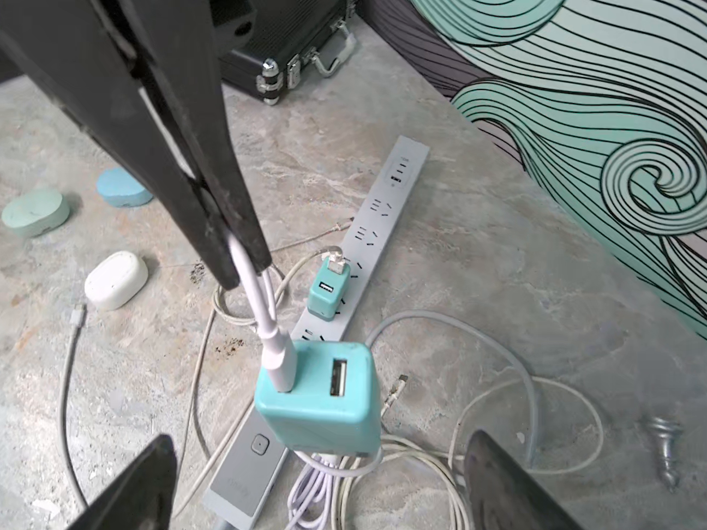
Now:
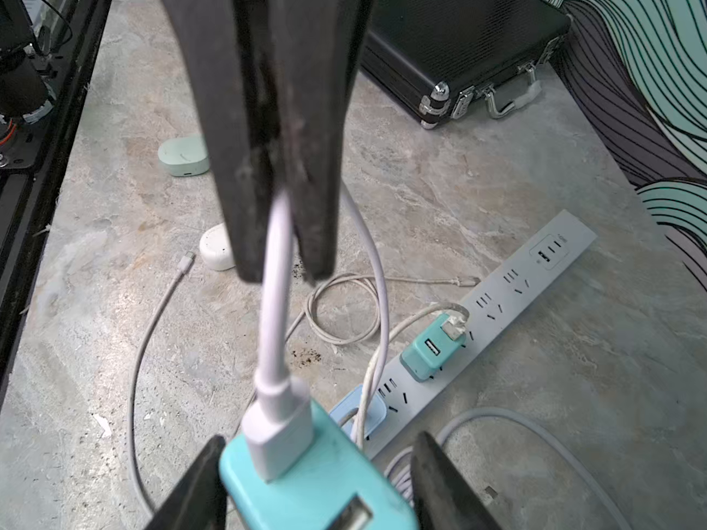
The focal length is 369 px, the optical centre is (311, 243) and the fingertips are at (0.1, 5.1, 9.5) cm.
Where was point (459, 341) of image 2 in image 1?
[345, 273]
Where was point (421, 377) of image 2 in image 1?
[328, 316]
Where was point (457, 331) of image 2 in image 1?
[340, 265]
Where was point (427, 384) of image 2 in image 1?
[337, 319]
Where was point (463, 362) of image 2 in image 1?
[359, 289]
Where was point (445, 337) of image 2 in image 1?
[333, 274]
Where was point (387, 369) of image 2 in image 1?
[301, 323]
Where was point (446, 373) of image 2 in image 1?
[349, 304]
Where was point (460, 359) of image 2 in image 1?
[356, 288]
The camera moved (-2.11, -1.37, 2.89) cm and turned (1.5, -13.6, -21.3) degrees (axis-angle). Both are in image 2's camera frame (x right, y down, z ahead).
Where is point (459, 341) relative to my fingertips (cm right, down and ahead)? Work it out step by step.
In image 1: (345, 273)
Lens distortion: small
Without the rotation = (345, 273) rotated by (-1.5, 13.6, 21.3) degrees = (419, 312)
Parallax in x = 419 - 459 = -40 px
Pixels from centre = 419 - 311 = 108 px
Depth = (focal length · move right - pixels from centre · move ahead) / parallax = (369 · (-2.11) - 108 · 2.89) / (-40) = (-778.59 - 312.12) / (-40) = -1090.71 / (-40) = 27.3 cm
Right of the camera ≈ 10.9 cm
Down from the camera ≈ 6.8 cm
Offset = (right, down, depth) - fingertips = (10.9, 6.8, 27.3) - (0.1, 5.1, 9.5) = (10.8, 1.7, 17.8) cm
Would closing now pinch that exact spot? no
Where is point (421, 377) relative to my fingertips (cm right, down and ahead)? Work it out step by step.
In image 1: (328, 316)
Lens distortion: small
Without the rotation = (328, 316) rotated by (-1.5, 13.6, 21.3) degrees = (386, 346)
Parallax in x = 386 - 421 = -35 px
Pixels from centre = 386 - 311 = 75 px
Depth = (focal length · move right - pixels from centre · move ahead) / parallax = (369 · (-2.11) - 75 · 2.89) / (-35) = (-778.59 - 216.75) / (-35) = -995.34 / (-35) = 28.4 cm
Right of the camera ≈ 8.5 cm
Down from the camera ≈ 9.6 cm
Offset = (right, down, depth) - fingertips = (8.5, 9.6, 28.4) - (0.1, 5.1, 9.5) = (8.4, 4.5, 18.9) cm
Would closing now pinch that exact spot? no
